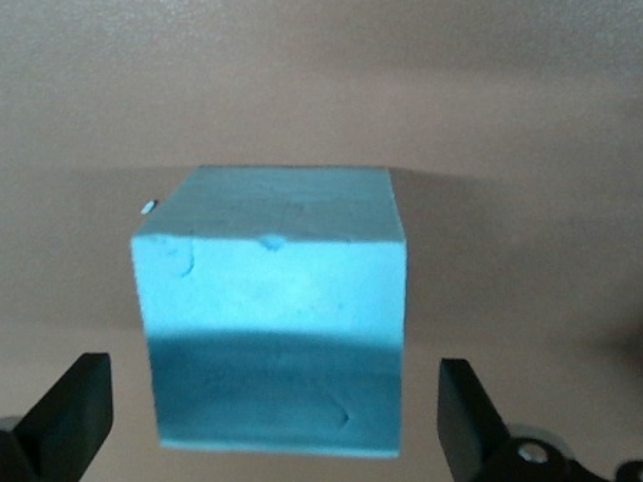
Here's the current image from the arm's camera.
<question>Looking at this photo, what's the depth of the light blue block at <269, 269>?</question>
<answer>In camera coordinates, the light blue block at <269, 269> has a depth of 12.6 cm.</answer>
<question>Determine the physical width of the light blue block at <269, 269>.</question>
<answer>A gripper closing on the light blue block at <269, 269> needs an opening of about 6.1 cm.</answer>
